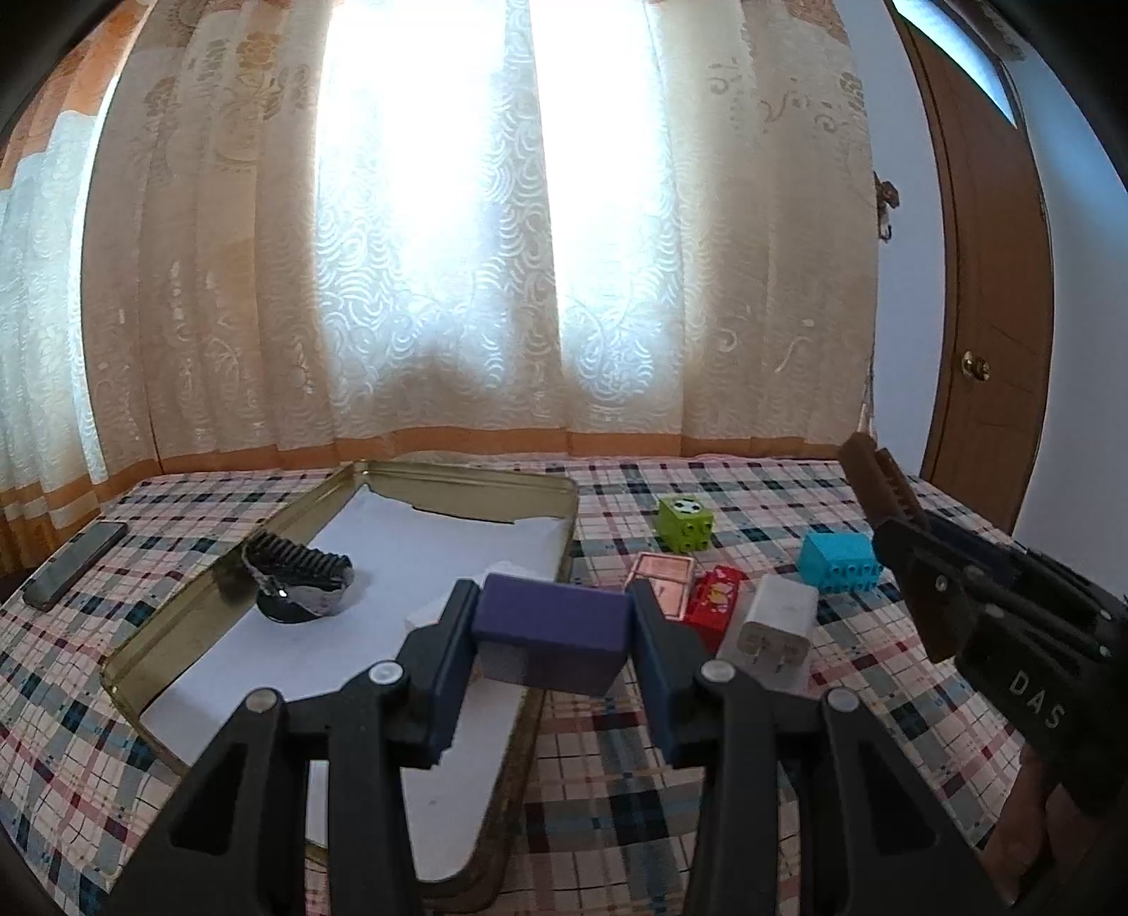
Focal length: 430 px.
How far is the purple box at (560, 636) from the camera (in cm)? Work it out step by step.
Physical size ≈ 3.7 cm
Endpoints: (473, 624), (628, 647)
Apparent size = √((628 − 473)² + (647 − 624)²) = 157 px
Distance from the camera = focal length × physical size ÷ apparent size = 430 × 3.7 ÷ 157 = 10.1 cm
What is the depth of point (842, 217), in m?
0.394
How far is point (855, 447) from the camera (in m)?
0.146
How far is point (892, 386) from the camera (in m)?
0.584
